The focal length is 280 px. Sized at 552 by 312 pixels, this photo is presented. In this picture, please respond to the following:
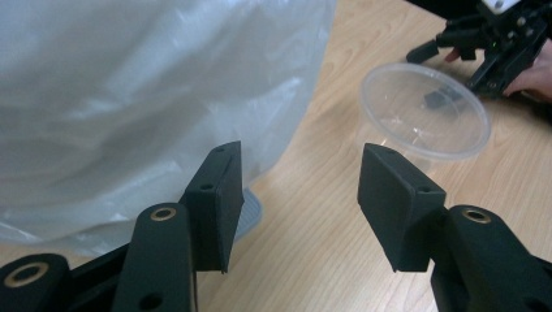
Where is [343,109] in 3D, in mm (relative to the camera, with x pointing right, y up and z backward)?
(82, 55, -336)

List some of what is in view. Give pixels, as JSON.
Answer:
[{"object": "loose plastic wrap", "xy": [130, 98]}]

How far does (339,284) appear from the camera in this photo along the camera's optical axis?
0.724 feet

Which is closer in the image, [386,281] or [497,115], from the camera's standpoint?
[386,281]

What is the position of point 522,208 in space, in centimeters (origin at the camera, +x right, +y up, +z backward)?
(24.8, -5.3, -27.9)

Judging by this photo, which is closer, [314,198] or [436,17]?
[314,198]

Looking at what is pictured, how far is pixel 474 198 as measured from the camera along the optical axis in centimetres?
28.0

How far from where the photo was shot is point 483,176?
299 millimetres

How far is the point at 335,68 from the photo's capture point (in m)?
0.382

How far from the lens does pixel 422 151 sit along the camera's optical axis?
0.724 ft

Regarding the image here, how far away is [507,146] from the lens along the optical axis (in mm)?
328

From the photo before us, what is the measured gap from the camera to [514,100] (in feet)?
1.244

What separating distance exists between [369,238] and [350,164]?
7.8 cm

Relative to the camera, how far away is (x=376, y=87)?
0.282 m

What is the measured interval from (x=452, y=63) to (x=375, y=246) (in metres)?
0.330

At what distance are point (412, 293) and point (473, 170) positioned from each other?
16.1 centimetres

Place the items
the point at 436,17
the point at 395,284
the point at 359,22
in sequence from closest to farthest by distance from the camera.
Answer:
the point at 395,284
the point at 359,22
the point at 436,17

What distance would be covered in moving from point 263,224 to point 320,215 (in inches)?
2.07
